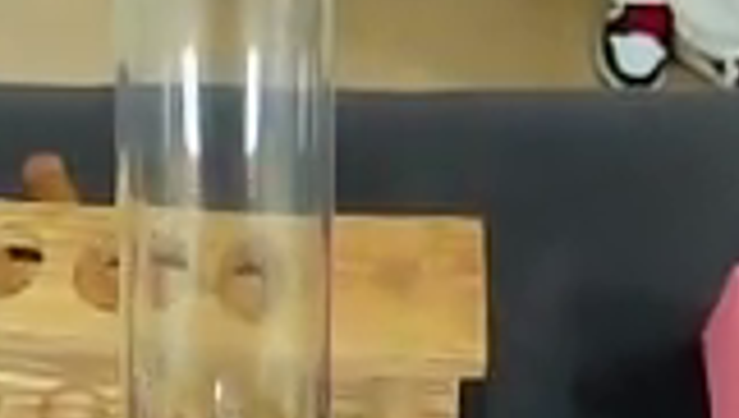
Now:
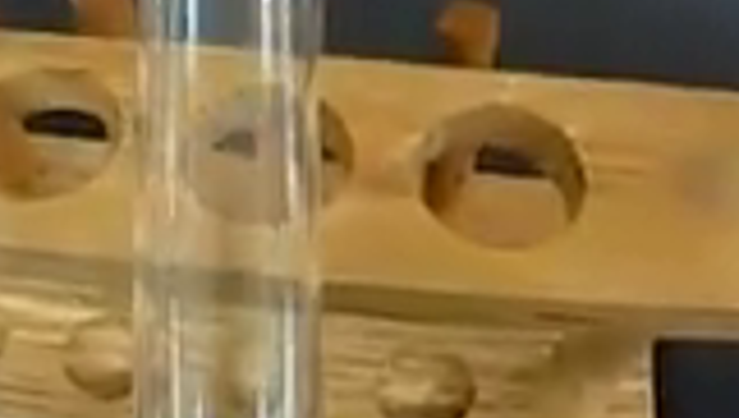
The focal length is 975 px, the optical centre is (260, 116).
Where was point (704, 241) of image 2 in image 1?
[395, 314]
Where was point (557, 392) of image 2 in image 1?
out of view
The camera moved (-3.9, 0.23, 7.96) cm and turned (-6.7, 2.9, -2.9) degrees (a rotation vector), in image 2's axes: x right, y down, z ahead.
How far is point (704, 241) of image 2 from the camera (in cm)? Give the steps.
Same point in image 1: (395, 314)
Lens distortion: too large to triangulate
Depth by eye ~ 11.0 cm
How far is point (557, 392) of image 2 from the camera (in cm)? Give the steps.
Same point in image 1: out of view, so can't triangulate
Depth by eye ~ 16.3 cm
